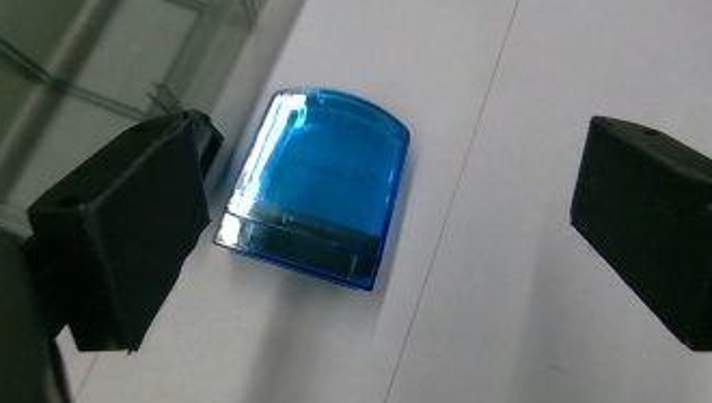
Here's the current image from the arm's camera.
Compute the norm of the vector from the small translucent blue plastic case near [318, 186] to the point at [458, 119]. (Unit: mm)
61 millimeters
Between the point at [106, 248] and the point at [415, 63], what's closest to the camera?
the point at [106, 248]
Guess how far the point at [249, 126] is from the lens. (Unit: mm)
169 millimeters
